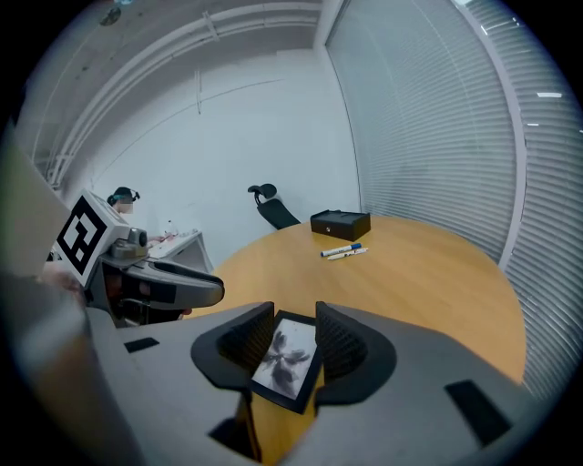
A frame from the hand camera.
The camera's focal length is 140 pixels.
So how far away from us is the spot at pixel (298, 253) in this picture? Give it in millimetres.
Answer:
528 millimetres
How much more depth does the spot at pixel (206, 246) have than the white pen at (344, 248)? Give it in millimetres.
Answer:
1145 millimetres
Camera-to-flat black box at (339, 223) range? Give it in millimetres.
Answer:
544 millimetres
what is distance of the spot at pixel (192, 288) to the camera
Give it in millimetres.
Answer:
110 millimetres
